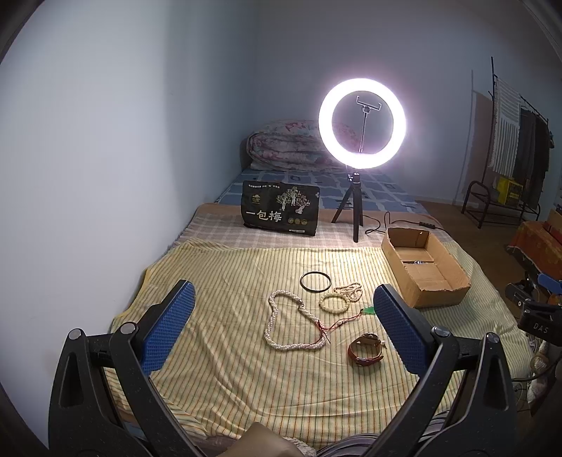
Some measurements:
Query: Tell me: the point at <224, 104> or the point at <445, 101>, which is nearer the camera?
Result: Looks like the point at <224, 104>.
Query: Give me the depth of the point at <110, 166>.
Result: The camera is 31.6 cm from the point at <110, 166>.
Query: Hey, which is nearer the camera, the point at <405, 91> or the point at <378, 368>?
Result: The point at <378, 368>.
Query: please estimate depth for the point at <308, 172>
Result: Around 135.0 cm.
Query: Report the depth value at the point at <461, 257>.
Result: Around 51.4 cm.
